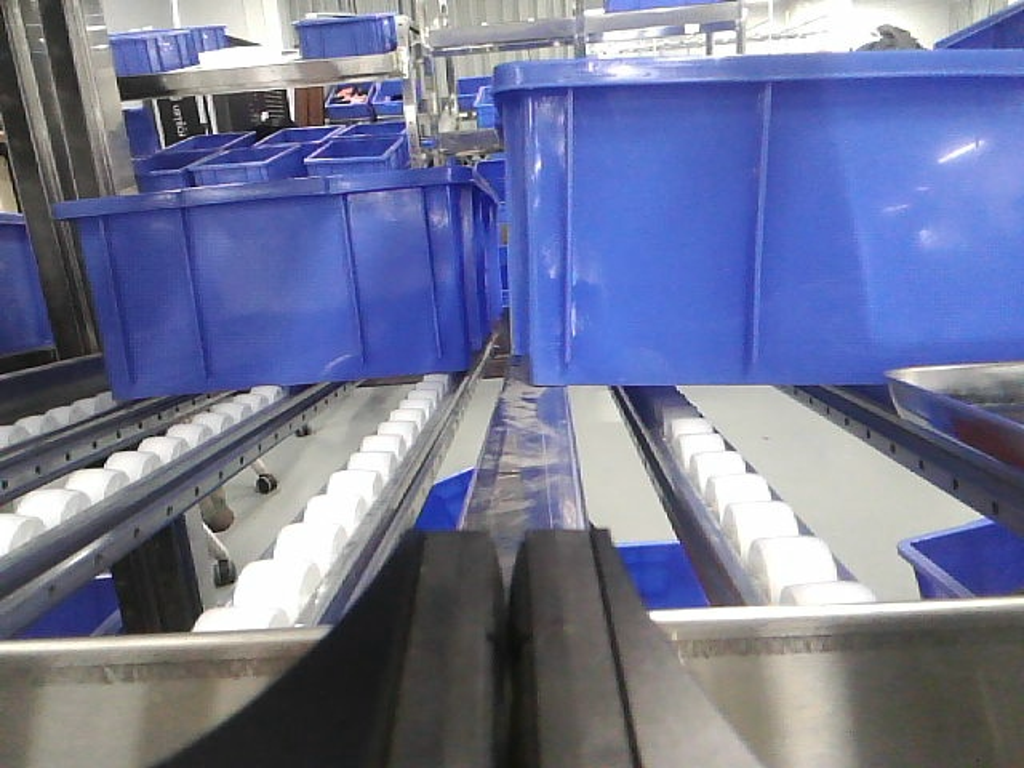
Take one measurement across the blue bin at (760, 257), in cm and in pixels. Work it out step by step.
Real size: about 17.5 cm
Edge pixels: (759, 57), (761, 383)
Size in the image = sqrt((761 - 759)^2 + (383 - 57)^2) = 326 px
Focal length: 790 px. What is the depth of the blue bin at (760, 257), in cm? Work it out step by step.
Distance from the camera = focal length * real size / size in the image = 790 * 17.5 / 326 = 42.4 cm
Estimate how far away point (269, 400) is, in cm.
72.4
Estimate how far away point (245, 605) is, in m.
0.270
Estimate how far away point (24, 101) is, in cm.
87.0
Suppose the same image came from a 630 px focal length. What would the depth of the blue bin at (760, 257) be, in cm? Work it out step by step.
Distance from the camera = focal length * real size / size in the image = 630 * 17.5 / 326 = 33.8 cm
